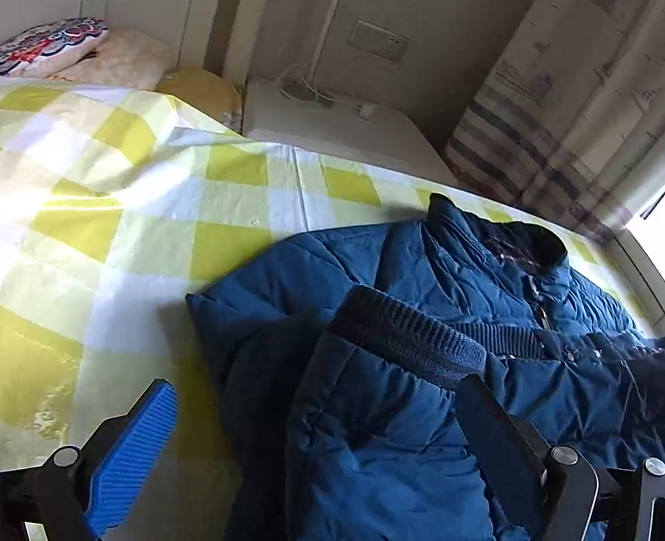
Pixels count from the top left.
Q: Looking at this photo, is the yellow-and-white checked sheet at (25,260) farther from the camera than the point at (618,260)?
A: no
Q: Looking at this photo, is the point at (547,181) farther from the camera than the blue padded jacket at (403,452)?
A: yes
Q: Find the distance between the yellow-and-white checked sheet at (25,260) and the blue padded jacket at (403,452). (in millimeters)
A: 212 millimeters
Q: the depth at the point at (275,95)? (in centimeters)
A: 85.5 centimeters
